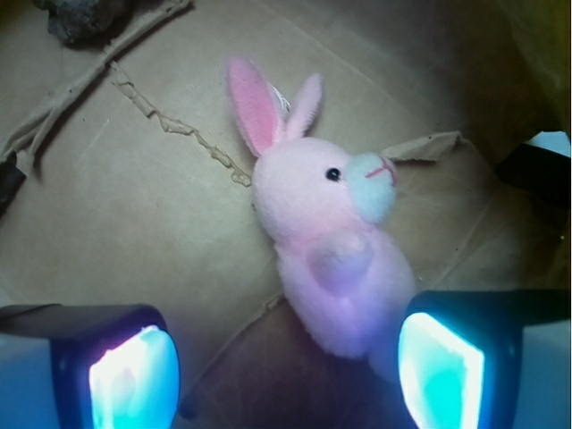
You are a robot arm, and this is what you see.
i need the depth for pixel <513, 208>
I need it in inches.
4.2 inches
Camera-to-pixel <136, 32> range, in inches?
4.4 inches
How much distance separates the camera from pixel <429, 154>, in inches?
4.0 inches
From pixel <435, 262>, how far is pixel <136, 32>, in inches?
5.8 inches
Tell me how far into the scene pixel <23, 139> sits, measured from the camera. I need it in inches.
4.1 inches
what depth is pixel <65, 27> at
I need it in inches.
3.9 inches
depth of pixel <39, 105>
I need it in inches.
4.2 inches
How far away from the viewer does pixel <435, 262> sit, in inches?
4.5 inches
